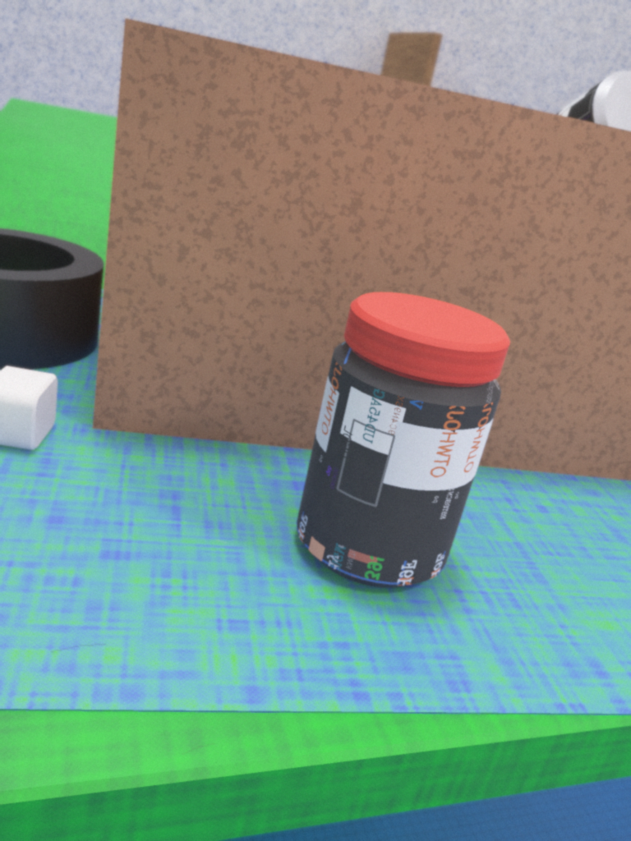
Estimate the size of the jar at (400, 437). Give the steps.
Real size: about 10.7 cm
Endpoints: (364, 584), (435, 300)
Size in pixels = sqrt((435 - 364)^2 + (584 - 300)^2) = 293 px
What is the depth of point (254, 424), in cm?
35.3
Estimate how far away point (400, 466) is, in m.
0.244
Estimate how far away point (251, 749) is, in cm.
19.6
